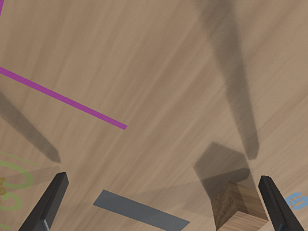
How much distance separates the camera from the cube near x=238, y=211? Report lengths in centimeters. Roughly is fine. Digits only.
13
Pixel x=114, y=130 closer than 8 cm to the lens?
nope
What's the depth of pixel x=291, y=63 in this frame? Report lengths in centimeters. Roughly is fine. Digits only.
10
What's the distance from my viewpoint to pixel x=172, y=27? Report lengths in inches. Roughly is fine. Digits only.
4
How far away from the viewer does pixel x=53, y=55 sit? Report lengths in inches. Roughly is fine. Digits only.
4
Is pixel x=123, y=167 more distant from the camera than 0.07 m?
yep
